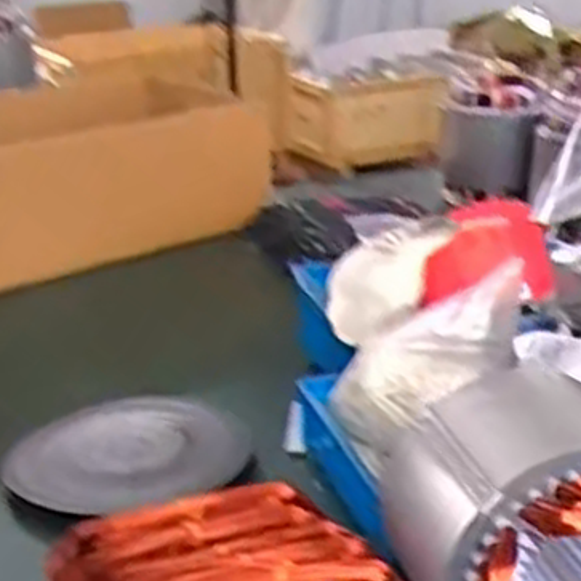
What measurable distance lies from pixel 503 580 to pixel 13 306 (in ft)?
3.028

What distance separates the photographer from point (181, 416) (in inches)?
36.82

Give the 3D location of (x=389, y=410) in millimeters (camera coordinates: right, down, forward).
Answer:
(72, 87, 804)

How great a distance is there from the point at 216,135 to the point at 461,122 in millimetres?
407

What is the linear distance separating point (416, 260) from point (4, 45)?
1.300 meters

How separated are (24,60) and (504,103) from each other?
38.21 inches

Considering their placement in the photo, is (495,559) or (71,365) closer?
(495,559)

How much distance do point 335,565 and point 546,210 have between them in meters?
0.308

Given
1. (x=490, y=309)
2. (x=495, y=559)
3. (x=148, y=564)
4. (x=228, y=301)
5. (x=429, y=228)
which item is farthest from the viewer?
(x=228, y=301)

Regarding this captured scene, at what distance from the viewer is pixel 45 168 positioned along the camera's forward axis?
1.252 metres

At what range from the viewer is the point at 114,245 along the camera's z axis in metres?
1.371

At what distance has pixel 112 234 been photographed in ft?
4.486

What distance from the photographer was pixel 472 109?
1555mm

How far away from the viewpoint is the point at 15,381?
1.394 meters

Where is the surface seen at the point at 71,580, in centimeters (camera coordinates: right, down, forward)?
(-13.4, 17.6, 66.8)

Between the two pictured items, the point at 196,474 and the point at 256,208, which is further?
the point at 256,208

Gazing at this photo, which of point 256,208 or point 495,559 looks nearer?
point 495,559

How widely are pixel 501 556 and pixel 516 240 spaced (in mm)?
433

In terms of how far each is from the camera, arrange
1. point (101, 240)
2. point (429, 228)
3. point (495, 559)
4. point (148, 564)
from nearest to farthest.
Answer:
point (495, 559), point (148, 564), point (429, 228), point (101, 240)

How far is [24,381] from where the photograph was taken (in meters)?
1.401

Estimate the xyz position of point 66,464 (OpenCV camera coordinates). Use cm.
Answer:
(-18.0, 14.0, 88.6)

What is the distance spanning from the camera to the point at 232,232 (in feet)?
4.819

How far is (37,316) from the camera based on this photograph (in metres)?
1.367
